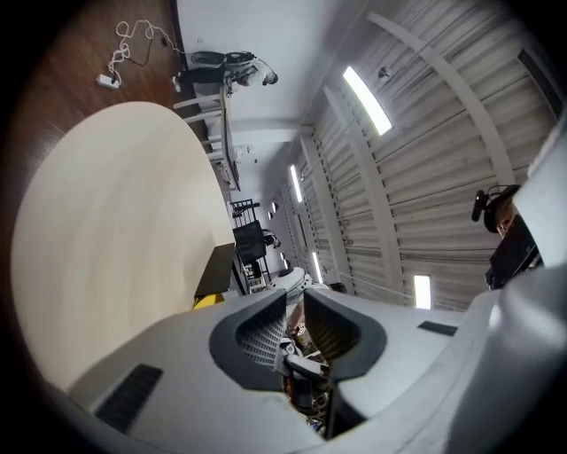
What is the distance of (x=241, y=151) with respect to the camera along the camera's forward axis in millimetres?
3517

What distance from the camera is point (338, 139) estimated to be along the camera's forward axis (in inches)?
102.00

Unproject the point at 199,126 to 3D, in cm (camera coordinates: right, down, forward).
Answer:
(-208.1, -209.7, 221.8)

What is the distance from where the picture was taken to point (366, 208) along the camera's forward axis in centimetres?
239.2

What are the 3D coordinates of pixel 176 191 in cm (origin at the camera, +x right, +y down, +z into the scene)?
(-27.3, -6.7, 24.8)

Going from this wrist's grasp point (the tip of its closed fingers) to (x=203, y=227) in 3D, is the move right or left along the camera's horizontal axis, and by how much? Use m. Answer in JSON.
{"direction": "left", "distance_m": 0.300}

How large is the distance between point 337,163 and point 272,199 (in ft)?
9.078

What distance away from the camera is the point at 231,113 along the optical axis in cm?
236.5

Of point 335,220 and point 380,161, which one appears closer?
point 380,161

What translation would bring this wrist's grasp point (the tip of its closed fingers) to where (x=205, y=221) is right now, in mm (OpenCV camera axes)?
(-310, -52, 295)

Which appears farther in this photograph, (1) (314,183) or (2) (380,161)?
(1) (314,183)

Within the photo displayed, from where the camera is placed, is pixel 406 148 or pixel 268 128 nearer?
pixel 406 148

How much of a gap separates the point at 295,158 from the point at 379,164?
9.964 feet

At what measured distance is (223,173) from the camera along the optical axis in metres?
4.286

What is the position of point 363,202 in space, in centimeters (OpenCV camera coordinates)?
(137.5, -35.6, 242.9)

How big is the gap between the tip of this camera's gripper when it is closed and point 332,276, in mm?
4397

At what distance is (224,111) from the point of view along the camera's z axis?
1.363m

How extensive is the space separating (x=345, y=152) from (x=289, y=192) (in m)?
2.437

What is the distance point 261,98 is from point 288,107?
68.6cm

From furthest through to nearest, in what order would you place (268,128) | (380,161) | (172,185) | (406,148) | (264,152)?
(264,152)
(268,128)
(380,161)
(406,148)
(172,185)

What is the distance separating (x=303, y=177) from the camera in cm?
376.8

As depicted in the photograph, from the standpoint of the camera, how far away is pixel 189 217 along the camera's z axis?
0.978 feet

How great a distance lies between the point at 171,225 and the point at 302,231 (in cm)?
424.4

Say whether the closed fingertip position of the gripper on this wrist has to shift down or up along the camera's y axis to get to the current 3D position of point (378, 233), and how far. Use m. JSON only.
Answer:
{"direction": "down", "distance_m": 0.153}

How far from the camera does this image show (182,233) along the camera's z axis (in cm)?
25.0

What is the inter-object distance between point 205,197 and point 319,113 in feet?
12.207

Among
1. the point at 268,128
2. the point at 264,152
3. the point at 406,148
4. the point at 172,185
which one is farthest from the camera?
the point at 264,152
